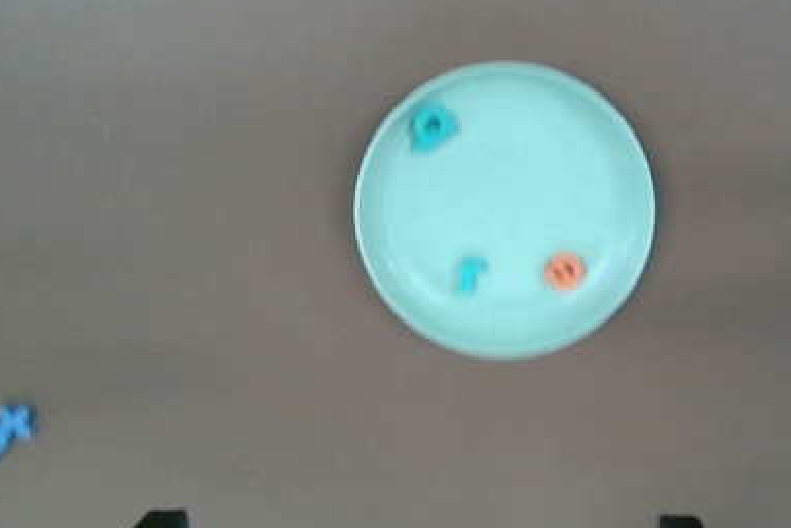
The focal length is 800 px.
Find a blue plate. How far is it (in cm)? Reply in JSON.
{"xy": [504, 190], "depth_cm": 54.2}
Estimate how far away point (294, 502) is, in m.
0.621
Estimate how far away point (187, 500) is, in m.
0.624
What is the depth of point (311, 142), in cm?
54.1
